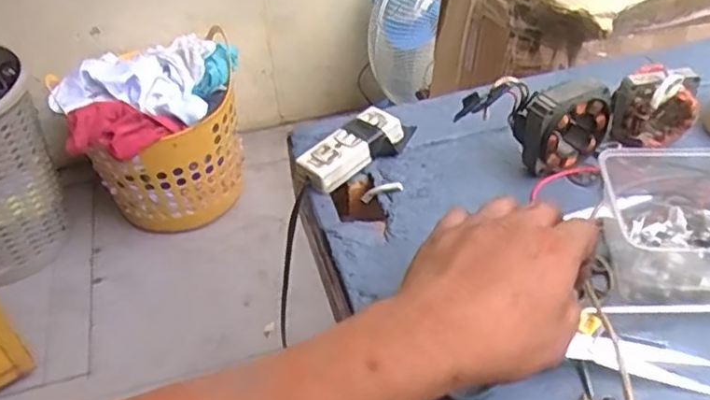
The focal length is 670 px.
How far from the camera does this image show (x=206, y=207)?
1571 millimetres

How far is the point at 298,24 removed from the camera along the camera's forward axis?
174.2 centimetres

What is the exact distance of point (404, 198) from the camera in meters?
0.62

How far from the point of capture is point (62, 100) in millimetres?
1422

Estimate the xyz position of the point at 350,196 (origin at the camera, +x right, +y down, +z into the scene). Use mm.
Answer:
(-4, -3, 661)

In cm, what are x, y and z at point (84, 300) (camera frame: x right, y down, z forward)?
(-58.9, 21.9, 146.2)

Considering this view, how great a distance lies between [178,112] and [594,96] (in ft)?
3.24

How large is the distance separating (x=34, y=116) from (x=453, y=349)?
4.334 ft

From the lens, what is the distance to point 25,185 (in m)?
1.45

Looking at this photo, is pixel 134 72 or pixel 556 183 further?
pixel 134 72

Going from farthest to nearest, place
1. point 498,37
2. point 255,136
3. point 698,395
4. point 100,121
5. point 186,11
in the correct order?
point 255,136 → point 186,11 → point 100,121 → point 498,37 → point 698,395

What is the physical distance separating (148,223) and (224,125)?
32.1 cm

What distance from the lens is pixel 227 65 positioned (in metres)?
1.47

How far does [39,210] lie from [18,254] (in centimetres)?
10.7

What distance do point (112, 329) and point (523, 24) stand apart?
40.87 inches

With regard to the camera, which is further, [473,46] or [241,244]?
[241,244]

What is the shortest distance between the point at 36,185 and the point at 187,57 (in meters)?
0.43

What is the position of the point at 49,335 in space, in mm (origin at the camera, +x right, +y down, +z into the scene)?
(-636, 282, 1399)

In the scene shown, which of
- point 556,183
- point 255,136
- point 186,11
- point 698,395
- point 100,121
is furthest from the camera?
point 255,136

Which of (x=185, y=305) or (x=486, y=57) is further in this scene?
(x=185, y=305)

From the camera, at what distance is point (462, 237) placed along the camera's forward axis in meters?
0.36

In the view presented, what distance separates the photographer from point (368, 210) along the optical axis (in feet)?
2.15

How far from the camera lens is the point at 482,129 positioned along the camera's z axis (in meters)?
0.68
